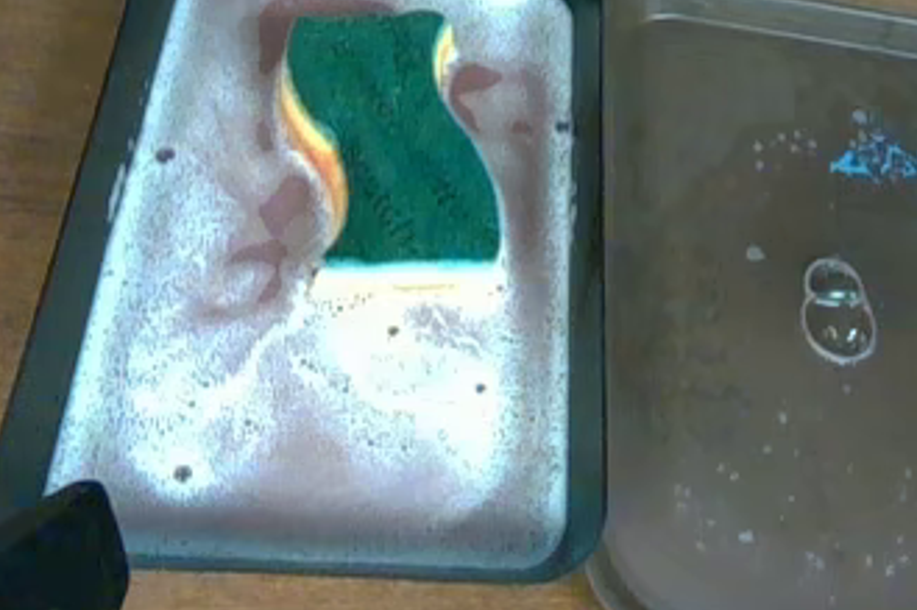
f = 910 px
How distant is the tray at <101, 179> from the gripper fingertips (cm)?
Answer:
About 29.6 cm.
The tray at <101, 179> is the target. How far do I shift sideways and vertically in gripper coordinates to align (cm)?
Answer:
Left 17.4 cm, then down 6.4 cm.
